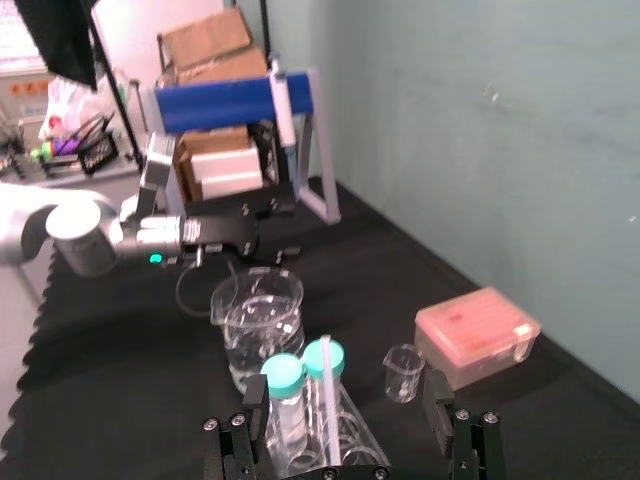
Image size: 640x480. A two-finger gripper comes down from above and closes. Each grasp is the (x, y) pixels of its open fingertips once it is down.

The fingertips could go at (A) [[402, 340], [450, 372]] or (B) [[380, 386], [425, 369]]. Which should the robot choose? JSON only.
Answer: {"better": "B", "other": "misses"}

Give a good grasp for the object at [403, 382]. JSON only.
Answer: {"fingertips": [[374, 372], [430, 382]]}

